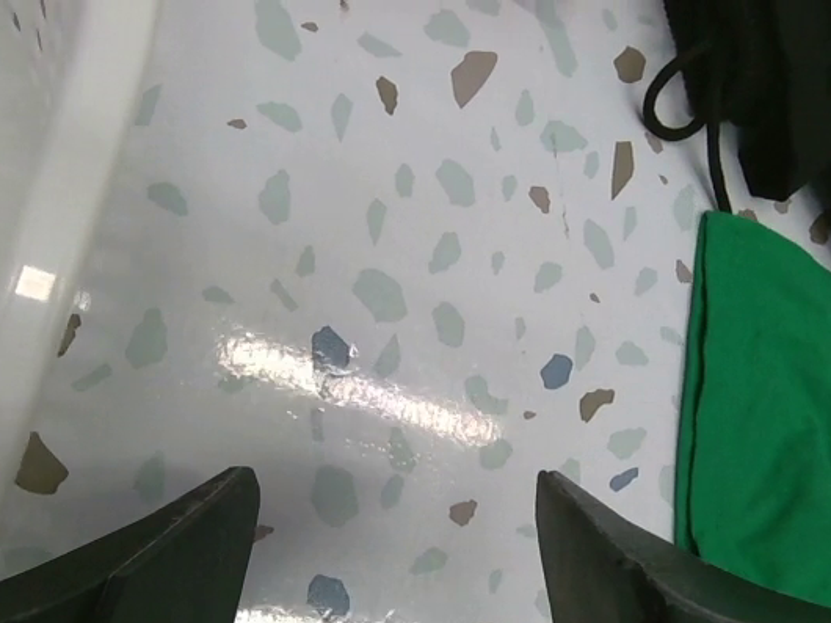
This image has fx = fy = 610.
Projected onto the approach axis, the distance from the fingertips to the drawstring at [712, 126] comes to 16.9 cm.
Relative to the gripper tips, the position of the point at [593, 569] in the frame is lower.
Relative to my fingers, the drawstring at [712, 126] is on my right.
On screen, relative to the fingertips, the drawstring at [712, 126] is higher.
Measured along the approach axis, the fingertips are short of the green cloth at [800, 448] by 7.2 cm.
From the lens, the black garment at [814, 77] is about 24.2 cm away.
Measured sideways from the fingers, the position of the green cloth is 17.0 cm to the right.
